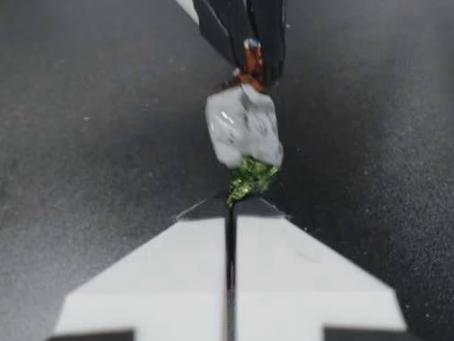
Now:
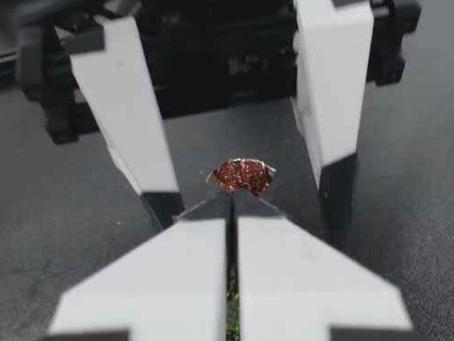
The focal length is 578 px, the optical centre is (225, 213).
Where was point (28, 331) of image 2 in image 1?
[0, 234]
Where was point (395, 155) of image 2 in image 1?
[376, 37]
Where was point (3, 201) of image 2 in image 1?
out of view
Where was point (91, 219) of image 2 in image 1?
[56, 115]
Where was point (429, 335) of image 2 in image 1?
[406, 227]
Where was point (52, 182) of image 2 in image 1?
[10, 74]
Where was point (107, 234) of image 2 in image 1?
[74, 130]
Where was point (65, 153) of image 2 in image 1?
[22, 41]
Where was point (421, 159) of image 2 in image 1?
[404, 41]
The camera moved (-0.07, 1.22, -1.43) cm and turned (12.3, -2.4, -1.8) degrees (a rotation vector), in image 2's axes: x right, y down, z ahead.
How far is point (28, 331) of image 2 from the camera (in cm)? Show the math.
In image 1: (0, 234)
Lens distortion: small
Corrected for the turn = (0, 234) rotated by (-12.3, 2.4, 1.8) degrees = (19, 353)
Shift in y = 353 − 331 = 22 px
Pixels from centre = 353 − 213 = 140 px
Depth = (focal length × move down − pixels from centre × move ahead) / shift = (578 × 1.22 − 140 × (-1.43)) / 22 = (705.16 − (-200.2)) / 22 = 905.36 / 22 = 41.2 cm
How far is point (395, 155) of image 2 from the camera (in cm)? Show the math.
In image 1: (376, 37)
Lens distortion: small
Corrected for the turn = (376, 37) rotated by (-12.3, 2.4, 1.8) degrees = (399, 170)
Shift in y = 170 − 155 = 15 px
Pixels from centre = 170 − 213 = -43 px
Depth = (focal length × move down − pixels from centre × move ahead) / shift = (578 × 1.22 − (-43) × (-1.43)) / 15 = (705.16 − 61.49) / 15 = 643.67 / 15 = 42.9 cm
